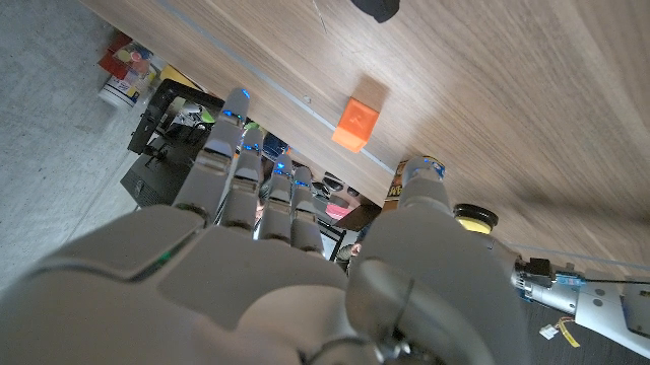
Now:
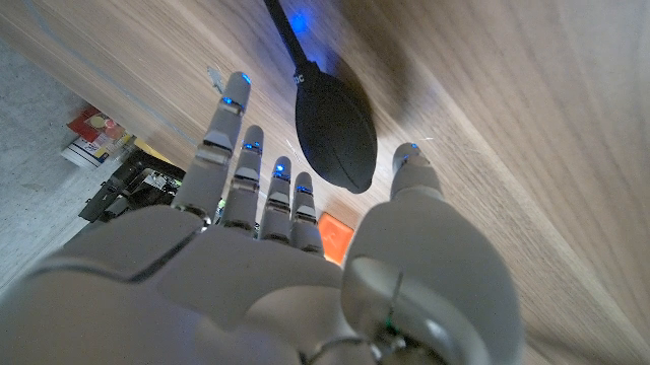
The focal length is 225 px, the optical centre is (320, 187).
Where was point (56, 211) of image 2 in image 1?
[106, 154]
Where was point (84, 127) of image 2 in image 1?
[113, 63]
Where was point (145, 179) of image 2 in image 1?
[175, 119]
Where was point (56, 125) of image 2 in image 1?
[88, 64]
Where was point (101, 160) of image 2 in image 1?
[133, 99]
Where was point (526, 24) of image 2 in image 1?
out of view
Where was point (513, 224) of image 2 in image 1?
[543, 37]
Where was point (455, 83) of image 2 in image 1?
out of view
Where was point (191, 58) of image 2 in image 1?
out of view
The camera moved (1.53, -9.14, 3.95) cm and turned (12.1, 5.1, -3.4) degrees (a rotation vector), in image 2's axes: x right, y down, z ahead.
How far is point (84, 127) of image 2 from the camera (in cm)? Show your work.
In image 1: (113, 63)
Lens distortion: small, but non-square pixels can throw off triangulation
Depth by eye ~ 75.8 cm
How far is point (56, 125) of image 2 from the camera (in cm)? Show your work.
In image 1: (88, 64)
Lens distortion: small, but non-square pixels can throw off triangulation
Depth by eye ~ 74.5 cm
